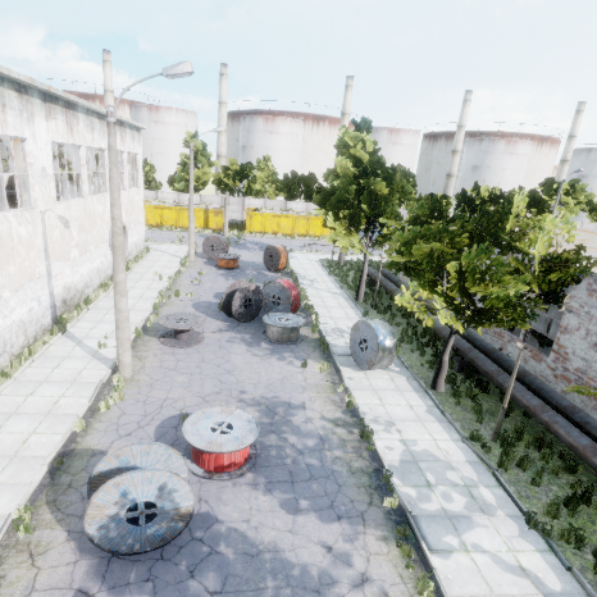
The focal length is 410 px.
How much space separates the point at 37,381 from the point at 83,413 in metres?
3.00

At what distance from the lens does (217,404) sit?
13.6 m

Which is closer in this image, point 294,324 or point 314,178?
point 294,324

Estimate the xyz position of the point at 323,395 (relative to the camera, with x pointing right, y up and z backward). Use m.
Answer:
(0.89, -3.57, -14.90)

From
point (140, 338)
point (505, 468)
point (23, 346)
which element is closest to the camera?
point (505, 468)

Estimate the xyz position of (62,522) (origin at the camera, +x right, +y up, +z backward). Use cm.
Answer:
(-519, -491, -849)

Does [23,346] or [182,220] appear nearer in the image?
[23,346]

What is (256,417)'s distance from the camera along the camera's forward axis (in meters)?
13.1

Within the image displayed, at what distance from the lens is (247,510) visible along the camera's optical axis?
30.8 ft

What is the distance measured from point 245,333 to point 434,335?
9.51 m

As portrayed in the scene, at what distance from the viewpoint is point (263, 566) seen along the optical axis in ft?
26.4

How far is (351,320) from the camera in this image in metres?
23.1

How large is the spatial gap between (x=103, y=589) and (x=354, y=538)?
5195 mm

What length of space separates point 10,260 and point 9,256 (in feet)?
0.52

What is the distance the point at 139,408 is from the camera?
508 inches

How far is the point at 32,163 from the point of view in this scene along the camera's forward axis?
16131mm

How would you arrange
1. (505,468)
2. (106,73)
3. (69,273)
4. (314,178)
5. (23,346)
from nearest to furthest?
1. (505,468)
2. (23,346)
3. (69,273)
4. (314,178)
5. (106,73)

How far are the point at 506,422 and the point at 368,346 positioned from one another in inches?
216

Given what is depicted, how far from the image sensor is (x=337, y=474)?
35.8 feet

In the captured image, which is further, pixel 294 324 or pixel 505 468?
pixel 294 324

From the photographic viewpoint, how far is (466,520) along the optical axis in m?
9.85

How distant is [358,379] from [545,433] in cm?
636

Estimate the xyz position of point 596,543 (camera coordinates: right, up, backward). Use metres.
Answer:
(6.91, -5.74, -9.63)
